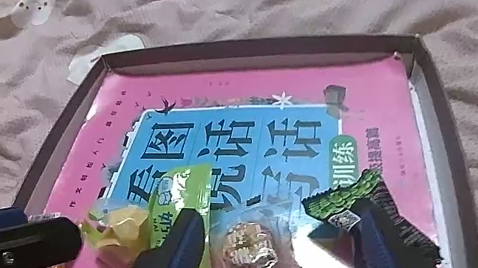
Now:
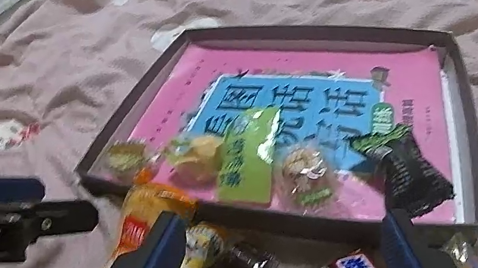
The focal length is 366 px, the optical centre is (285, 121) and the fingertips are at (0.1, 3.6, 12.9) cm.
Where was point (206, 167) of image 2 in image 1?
[131, 250]
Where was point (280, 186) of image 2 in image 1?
out of view
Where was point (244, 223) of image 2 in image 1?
out of view
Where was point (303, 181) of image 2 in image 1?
out of view
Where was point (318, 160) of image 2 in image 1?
[266, 244]
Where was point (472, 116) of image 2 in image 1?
[454, 144]
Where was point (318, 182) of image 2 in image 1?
out of view
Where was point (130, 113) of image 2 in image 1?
[47, 167]
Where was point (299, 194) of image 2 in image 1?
out of view
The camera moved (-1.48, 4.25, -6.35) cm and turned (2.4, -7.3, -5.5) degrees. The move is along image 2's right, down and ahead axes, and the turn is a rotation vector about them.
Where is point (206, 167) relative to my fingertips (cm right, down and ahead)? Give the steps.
Same point in image 1: (131, 250)
Lens distortion: too large to triangulate
Estimated depth ≈ 26.2 cm
Right of the camera = (x - centre x) · depth / focal length = (206 - 285) · 26.2 / 366 = -5.7 cm
Down from the camera = (y - centre y) · depth / focal length = (167 - 121) · 26.2 / 366 = 3.3 cm
From the fingertips = (right, down, depth) - fingertips = (-5.7, 3.3, 26.2) - (0.1, 3.6, 12.9) = (-5.8, -0.3, 13.3) cm
Between the fingers? no
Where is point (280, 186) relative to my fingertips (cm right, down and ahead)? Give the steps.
Same point in image 1: out of view, so can't triangulate
Estimated depth ≈ 24.8 cm
Right of the camera = (x - centre x) · depth / focal length = (280 - 285) · 24.8 / 366 = -0.3 cm
Down from the camera = (y - centre y) · depth / focal length = (186 - 121) · 24.8 / 366 = 4.4 cm
From the fingertips = (right, down, depth) - fingertips = (-0.3, 4.4, 24.8) - (0.1, 3.6, 12.9) = (-0.4, 0.8, 11.9) cm
Between the fingers? no
